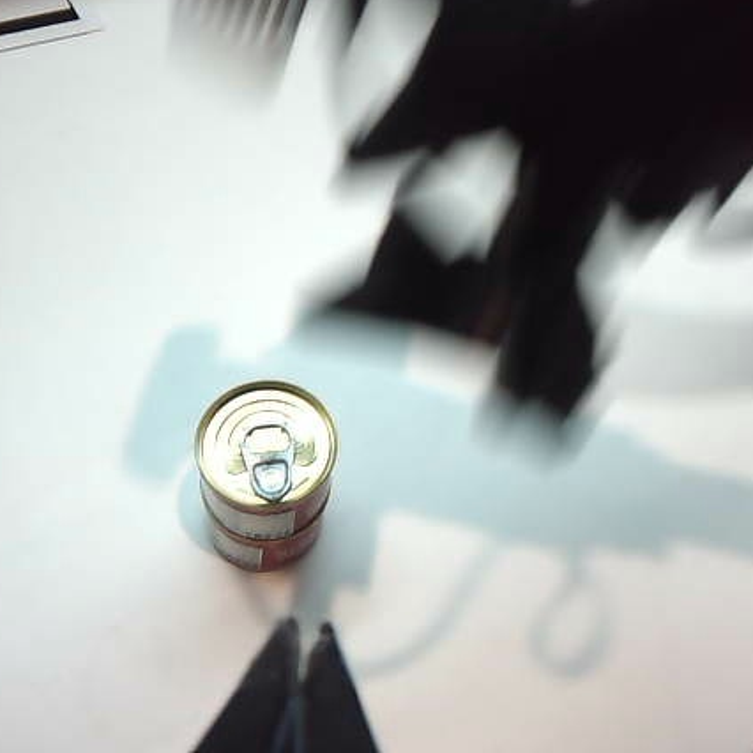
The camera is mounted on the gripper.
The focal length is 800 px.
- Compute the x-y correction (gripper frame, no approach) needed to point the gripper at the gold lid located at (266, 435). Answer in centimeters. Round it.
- Go 4 cm left and 11 cm down.
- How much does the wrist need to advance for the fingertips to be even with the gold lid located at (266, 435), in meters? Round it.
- About 0.19 m along the axis.
